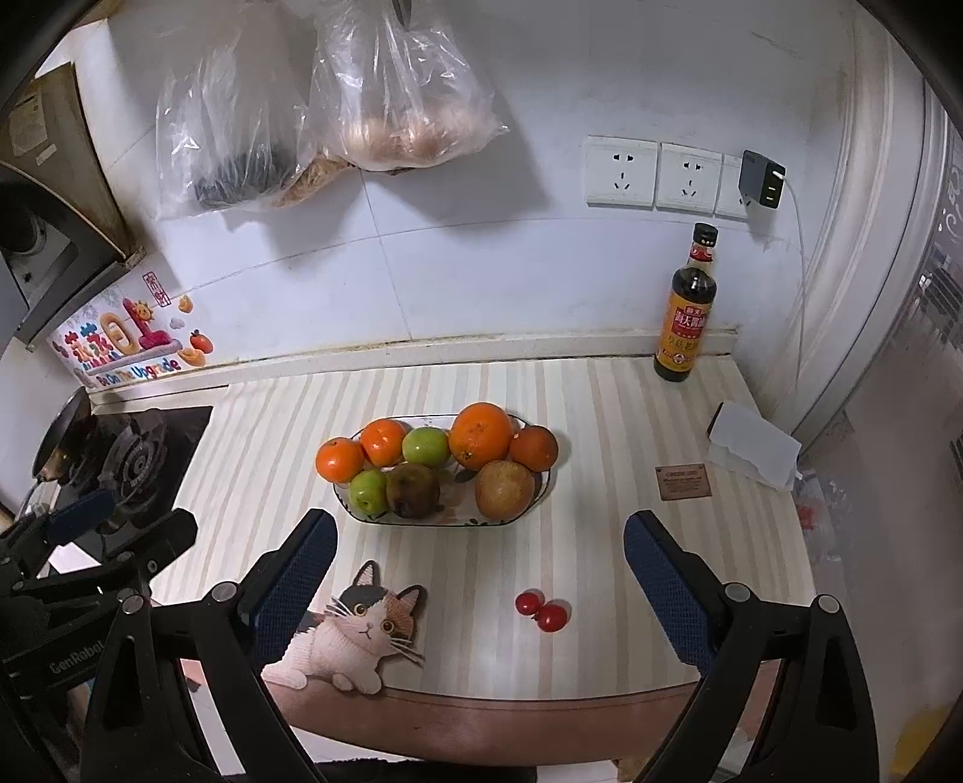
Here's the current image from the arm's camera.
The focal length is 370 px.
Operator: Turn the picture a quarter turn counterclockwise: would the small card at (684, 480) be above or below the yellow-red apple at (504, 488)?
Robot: Above
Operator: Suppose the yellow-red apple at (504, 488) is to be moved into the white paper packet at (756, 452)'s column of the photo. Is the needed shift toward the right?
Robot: Yes
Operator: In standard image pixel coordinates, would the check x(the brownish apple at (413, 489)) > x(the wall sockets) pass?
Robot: No
